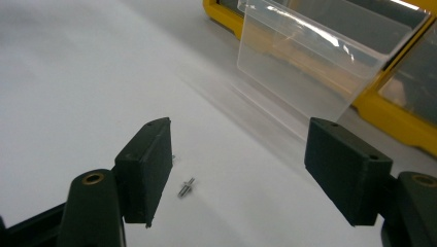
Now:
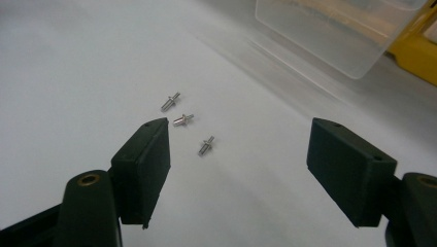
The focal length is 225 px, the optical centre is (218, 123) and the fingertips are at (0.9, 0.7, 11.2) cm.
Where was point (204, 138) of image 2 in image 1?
[185, 179]
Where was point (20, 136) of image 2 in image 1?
out of view
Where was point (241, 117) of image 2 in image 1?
[222, 159]
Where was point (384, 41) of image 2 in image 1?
[349, 96]
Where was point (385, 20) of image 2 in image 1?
[348, 78]
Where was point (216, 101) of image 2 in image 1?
[198, 142]
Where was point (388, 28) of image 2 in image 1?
[350, 85]
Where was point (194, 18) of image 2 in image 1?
[180, 61]
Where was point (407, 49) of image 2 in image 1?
[366, 104]
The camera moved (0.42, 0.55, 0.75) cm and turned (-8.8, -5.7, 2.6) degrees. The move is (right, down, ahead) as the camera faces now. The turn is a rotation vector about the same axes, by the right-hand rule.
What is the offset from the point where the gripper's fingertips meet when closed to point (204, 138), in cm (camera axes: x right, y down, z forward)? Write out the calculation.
In image 1: (185, 179)
Lens distortion: small
Without the rotation = (185, 179) rotated by (8.8, 5.7, -2.6) degrees = (210, 144)
Shift in x = 210 - 204 = 6 px, too small to triangulate
Depth ~ 18.3 cm
Right of the camera = (x - centre x) * depth / focal length = (204 - 218) * 18.3 / 225 = -1.1 cm
Down from the camera = (y - centre y) * depth / focal length = (138 - 123) * 18.3 / 225 = 1.2 cm
Offset = (right, down, depth) - fingertips = (-1.1, 1.2, 18.3) - (0.9, 0.7, 11.2) = (-2.0, 0.5, 7.1) cm
Would the fingertips close on that exact spot? no
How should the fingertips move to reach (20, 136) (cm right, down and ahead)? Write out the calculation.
In image 1: out of view, so can't triangulate
Depth ~ 18.6 cm
Right of the camera ~ -16.6 cm
Down from the camera ~ 1.1 cm
Offset = (right, down, depth) - fingertips = (-16.6, 1.1, 18.6) - (0.9, 0.7, 11.2) = (-17.5, 0.4, 7.4) cm
Would the fingertips close on that exact spot? no
